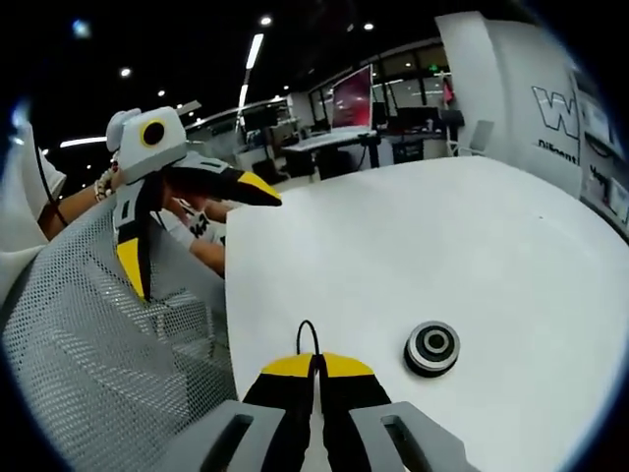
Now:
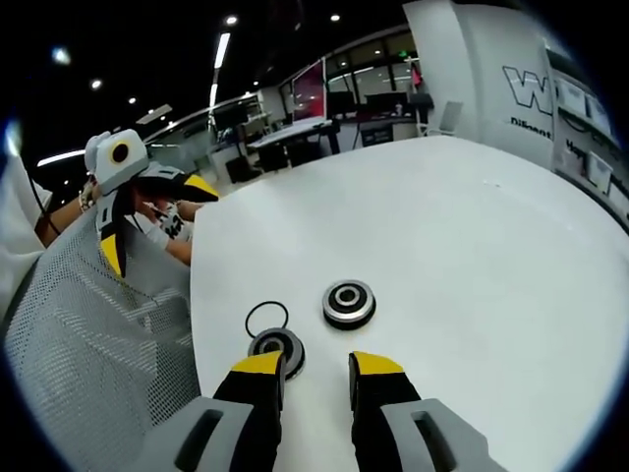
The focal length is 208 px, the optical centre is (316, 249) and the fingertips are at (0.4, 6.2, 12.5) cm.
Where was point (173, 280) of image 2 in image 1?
[203, 292]
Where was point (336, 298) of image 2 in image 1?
[425, 343]
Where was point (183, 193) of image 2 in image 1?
[233, 192]
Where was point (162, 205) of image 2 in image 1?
[199, 203]
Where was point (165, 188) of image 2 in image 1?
[208, 183]
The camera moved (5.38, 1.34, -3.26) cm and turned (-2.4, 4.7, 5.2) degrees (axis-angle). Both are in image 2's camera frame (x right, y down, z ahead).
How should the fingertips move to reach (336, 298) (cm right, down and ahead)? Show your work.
Match in image 1: (425, 343)
Lens distortion: too large to triangulate
Depth by eye ≈ 16.3 cm
Right of the camera = (x - centre x) × depth / focal length = (336 - 316) × 16.3 / 208 = 1.6 cm
Down from the camera = (y - centre y) × depth / focal length = (298 - 249) × 16.3 / 208 = 3.8 cm
From the fingertips = (right, down, depth) - fingertips = (1.6, 3.8, 16.3) - (0.4, 6.2, 12.5) = (1.2, -2.4, 3.8) cm
Would the fingertips close on that exact spot? no
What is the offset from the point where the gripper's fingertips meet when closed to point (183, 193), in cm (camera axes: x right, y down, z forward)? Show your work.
Match in image 1: (233, 192)
Lens distortion: too large to triangulate
Depth by eye ≈ 19.8 cm
Right of the camera ≈ -15.4 cm
Down from the camera ≈ -6.5 cm
From the fingertips = (right, down, depth) - fingertips = (-15.4, -6.5, 19.8) - (0.4, 6.2, 12.5) = (-15.8, -12.7, 7.3) cm
Would the fingertips close on that exact spot? no
